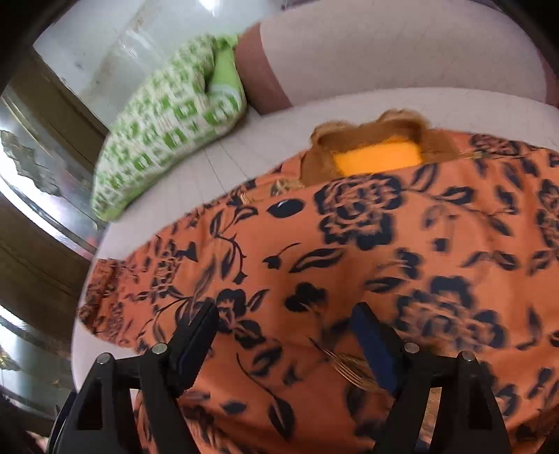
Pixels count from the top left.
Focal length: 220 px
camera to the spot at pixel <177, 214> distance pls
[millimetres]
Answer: 296
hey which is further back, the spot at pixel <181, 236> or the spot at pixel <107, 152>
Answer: spot at pixel <107, 152>
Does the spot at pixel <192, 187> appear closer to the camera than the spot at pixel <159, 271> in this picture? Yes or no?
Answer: No
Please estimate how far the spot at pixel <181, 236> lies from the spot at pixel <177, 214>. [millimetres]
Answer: 86
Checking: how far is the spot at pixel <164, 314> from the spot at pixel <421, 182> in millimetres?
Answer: 246
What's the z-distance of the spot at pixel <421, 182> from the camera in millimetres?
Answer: 133
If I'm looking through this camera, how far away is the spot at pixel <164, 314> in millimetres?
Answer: 176
